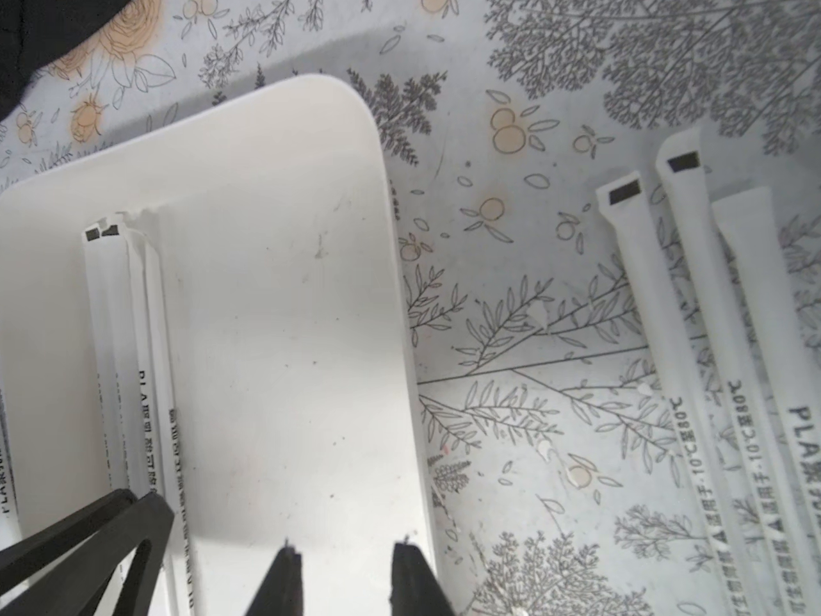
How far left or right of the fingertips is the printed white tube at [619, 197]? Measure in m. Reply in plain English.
To be in line with the printed white tube at [619, 197], the fingertips should slide 0.09 metres to the right.
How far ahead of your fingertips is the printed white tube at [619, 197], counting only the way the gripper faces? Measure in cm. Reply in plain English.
Moving straight along its axis, the tool tip reaches the level of the printed white tube at [619, 197] after 9 centimetres.
